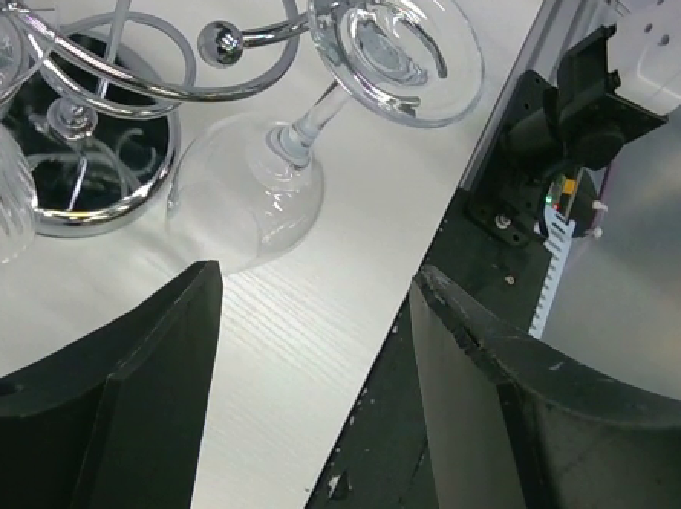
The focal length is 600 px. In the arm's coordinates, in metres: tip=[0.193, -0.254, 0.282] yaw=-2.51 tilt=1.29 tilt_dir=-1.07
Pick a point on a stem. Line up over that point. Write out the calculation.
Stem: at (296, 138)
Spot straight below the gripper: (146, 383)
Offset right in the image ≈ 0.028 m
Offset up in the image ≈ 0.089 m
Image right, in the arm's axes = (cos(yaw), sin(yaw)) = (cos(-2.51), sin(-2.51)) = (-0.807, -0.590)
Image up, in the arm's axes = (-sin(yaw), cos(yaw)) = (0.590, -0.807)
Move = offset right × image right + offset up × image up = 0.028 × (-0.807, -0.590) + 0.089 × (0.590, -0.807) = (0.030, -0.088) m
Target = tip + move = (0.193, -0.254) + (0.030, -0.088) = (0.223, -0.342) m
Distance to move = √(0.030² + (-0.088)²) = 0.093 m
Lined up already (within 0.02 m)? 0.093 ≥ 0.02, so no
